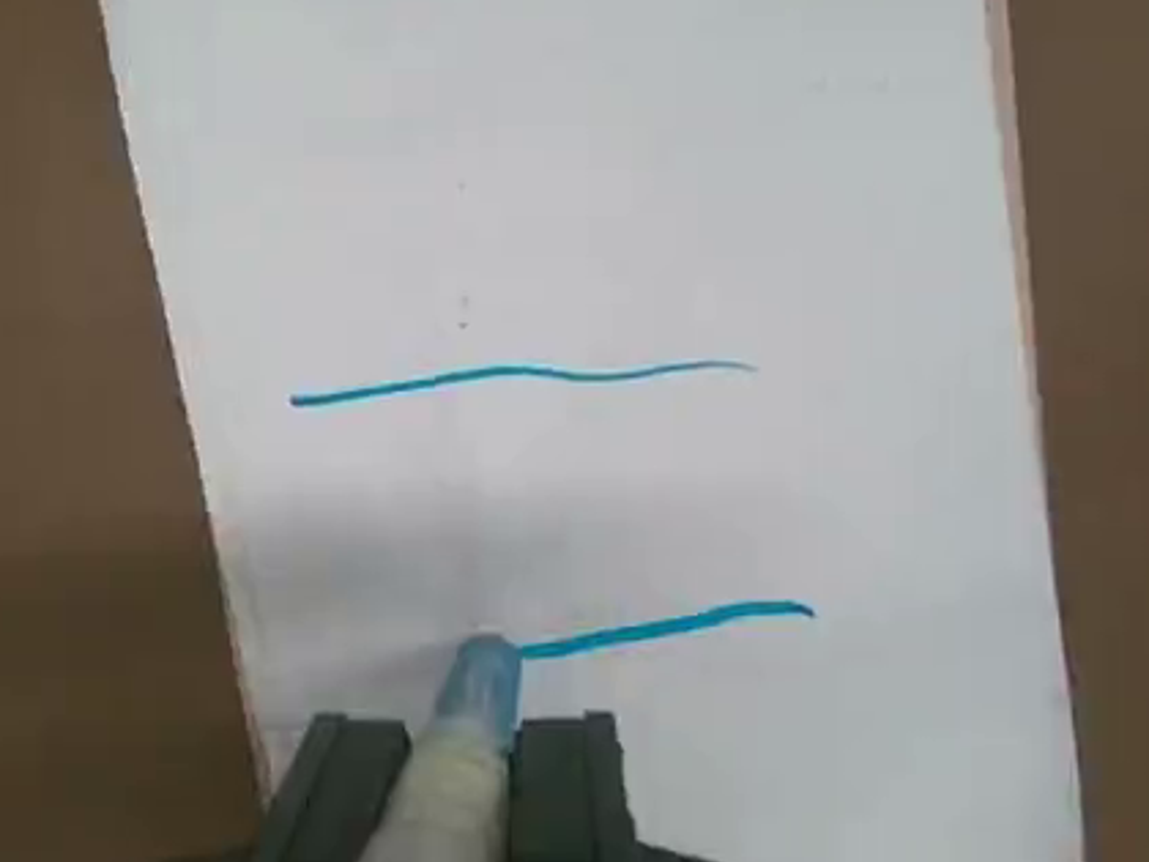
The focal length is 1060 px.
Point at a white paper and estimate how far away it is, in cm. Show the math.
Location: (575, 179)
Opposite edges: (187, 413), (1031, 334)
Size in pixels = √((1031 − 187)² + (413 − 334)²) = 848 px
True size ≈ 22.1 cm
Depth = focal length × true size / size in pixels = 1060 × 22.1 / 848 = 27.6 cm
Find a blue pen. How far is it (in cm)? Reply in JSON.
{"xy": [433, 833], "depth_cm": 11.2}
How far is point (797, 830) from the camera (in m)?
0.29
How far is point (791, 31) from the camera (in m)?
0.27
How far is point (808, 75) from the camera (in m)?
0.27
